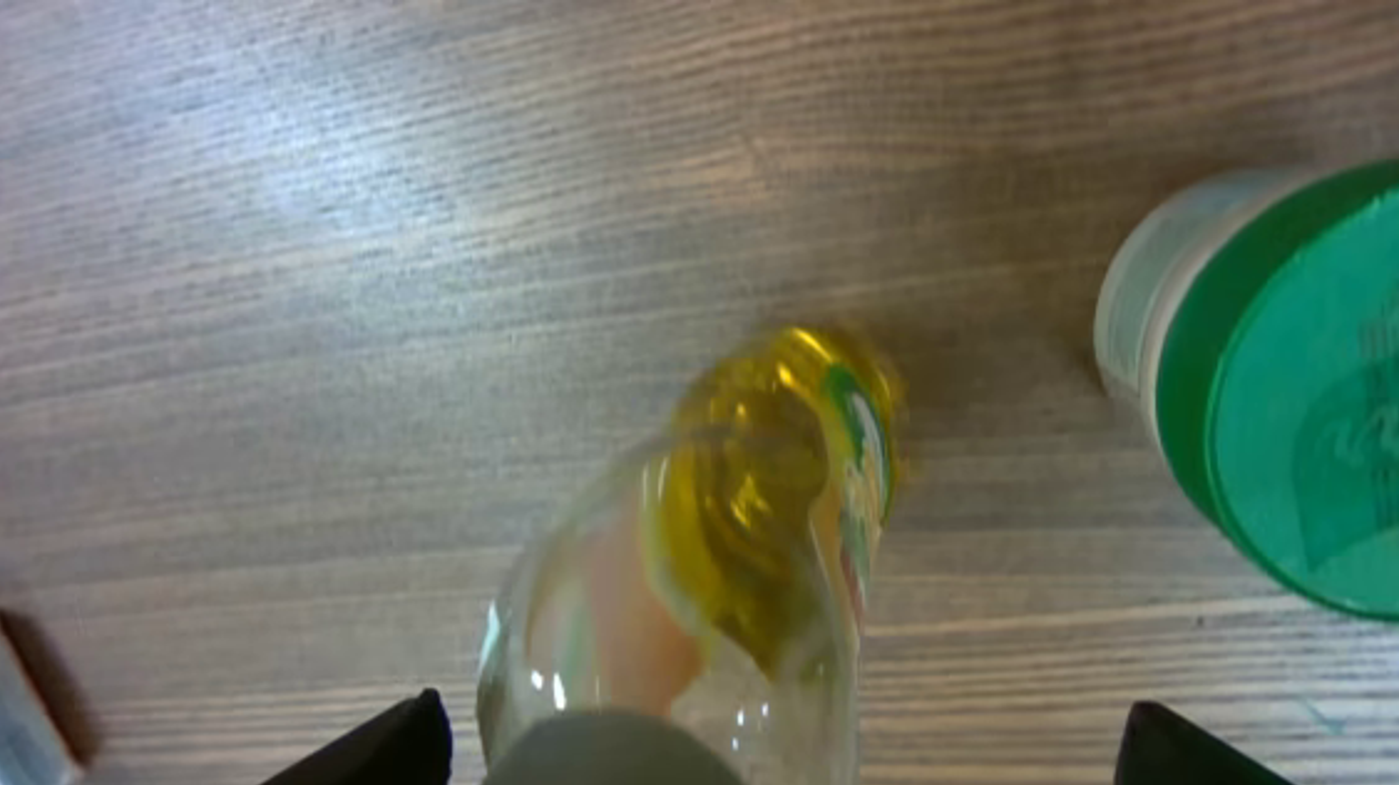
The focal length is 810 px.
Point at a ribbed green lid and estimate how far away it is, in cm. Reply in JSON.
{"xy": [1372, 386], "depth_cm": 10.8}
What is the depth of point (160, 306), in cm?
23.7
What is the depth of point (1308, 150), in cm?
17.4
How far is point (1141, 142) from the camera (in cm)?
18.0
